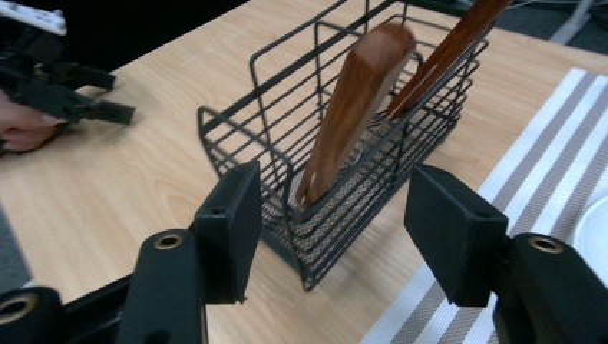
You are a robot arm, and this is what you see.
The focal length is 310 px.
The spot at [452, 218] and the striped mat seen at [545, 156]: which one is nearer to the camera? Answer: spot at [452, 218]
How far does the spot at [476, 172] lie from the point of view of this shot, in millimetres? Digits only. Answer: 292
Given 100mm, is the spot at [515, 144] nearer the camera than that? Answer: No
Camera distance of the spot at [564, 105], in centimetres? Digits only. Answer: 33.5
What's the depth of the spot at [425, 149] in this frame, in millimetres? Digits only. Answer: 290
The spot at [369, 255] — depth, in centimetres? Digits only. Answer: 25.2
